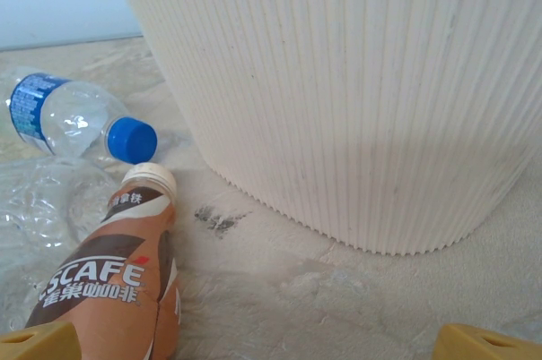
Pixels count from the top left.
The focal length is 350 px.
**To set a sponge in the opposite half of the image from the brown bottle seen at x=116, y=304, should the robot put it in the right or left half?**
right

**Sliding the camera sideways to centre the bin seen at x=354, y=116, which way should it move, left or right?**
right

